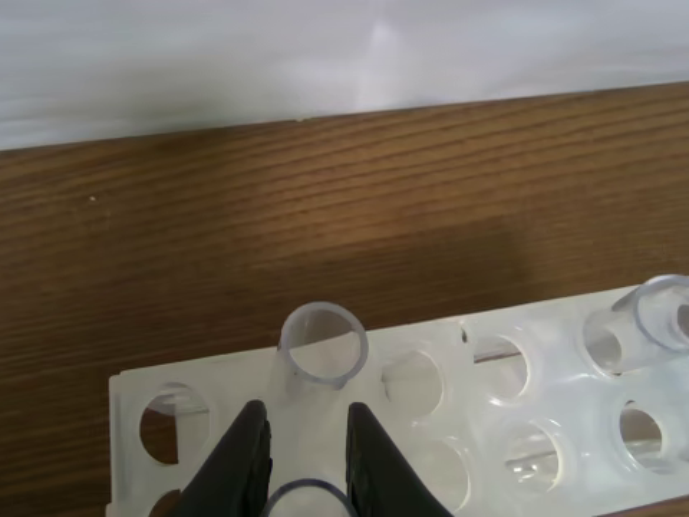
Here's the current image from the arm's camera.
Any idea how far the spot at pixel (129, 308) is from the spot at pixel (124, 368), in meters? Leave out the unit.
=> 0.028
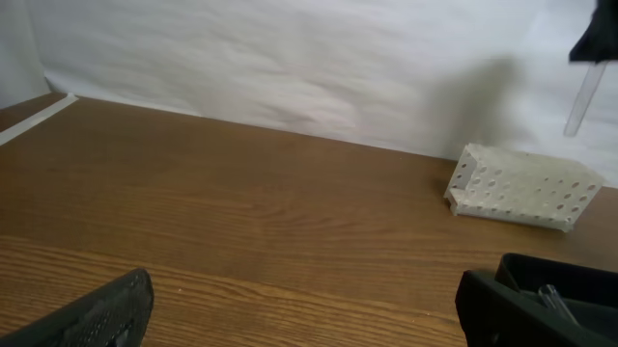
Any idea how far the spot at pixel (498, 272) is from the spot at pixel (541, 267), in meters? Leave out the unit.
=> 0.043
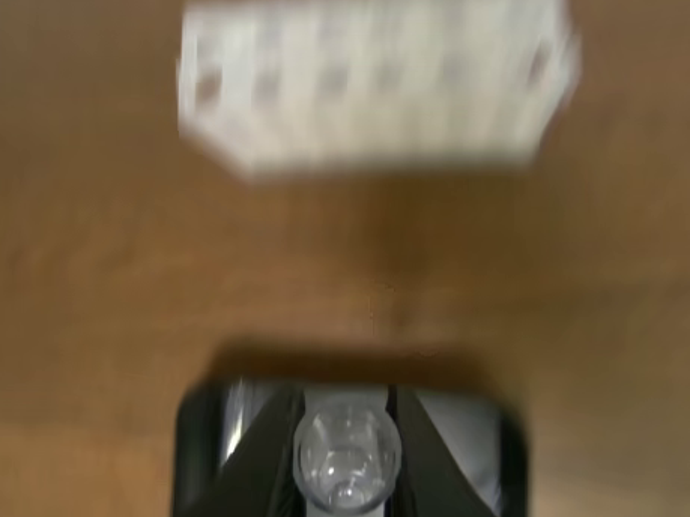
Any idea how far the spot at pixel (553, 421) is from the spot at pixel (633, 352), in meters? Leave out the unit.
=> 0.058
